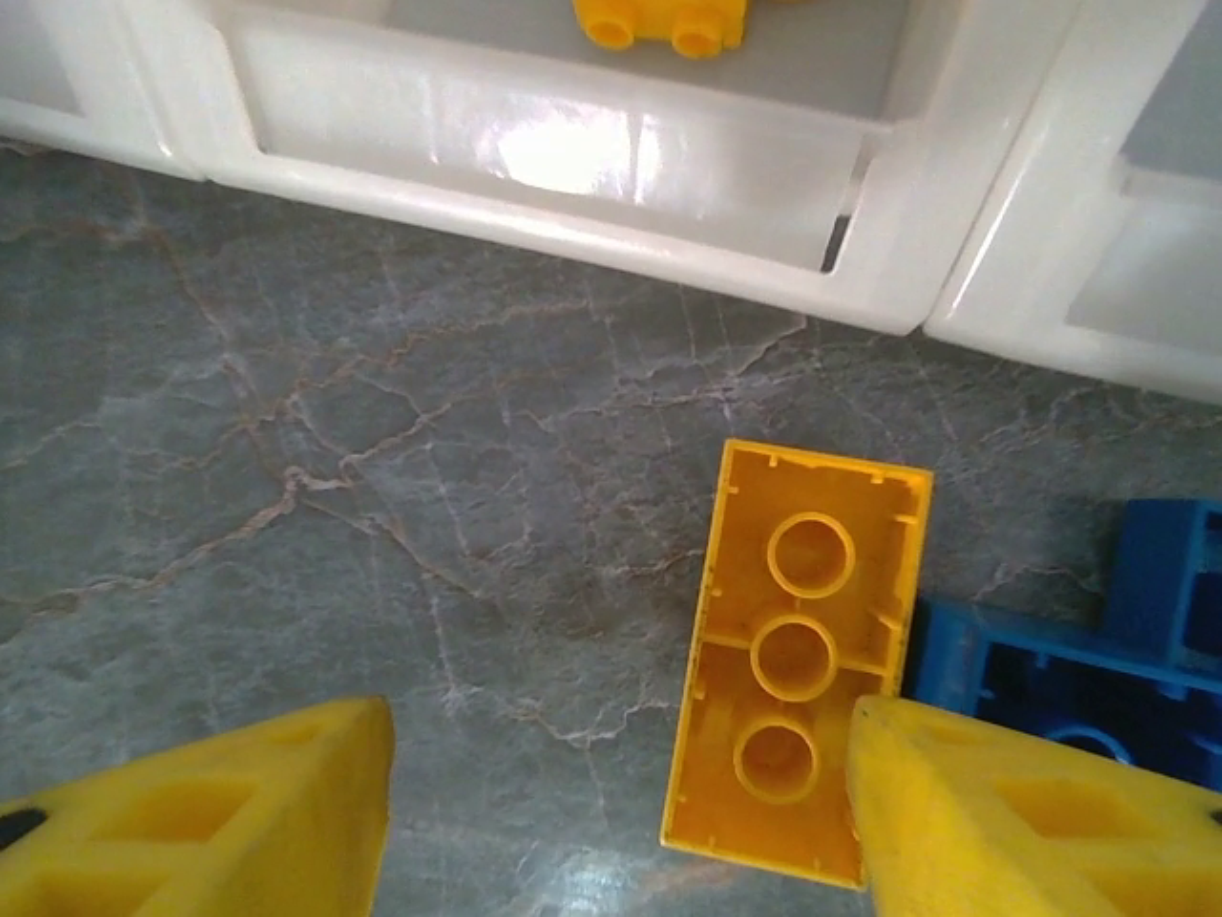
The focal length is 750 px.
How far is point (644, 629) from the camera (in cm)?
14.0
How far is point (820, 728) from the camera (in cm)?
11.5
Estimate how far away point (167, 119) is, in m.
0.116
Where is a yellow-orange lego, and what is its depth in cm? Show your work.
Position in the image: (808, 591)
Endpoints: (762, 866), (830, 455)
Size in pixels = sqrt((830 - 762)^2 + (866 - 455)^2) = 417 px
Physical size ≈ 6.3 cm
Distance = focal length * physical size / size in pixels = 750 * 6.3 / 417 = 11.3 cm
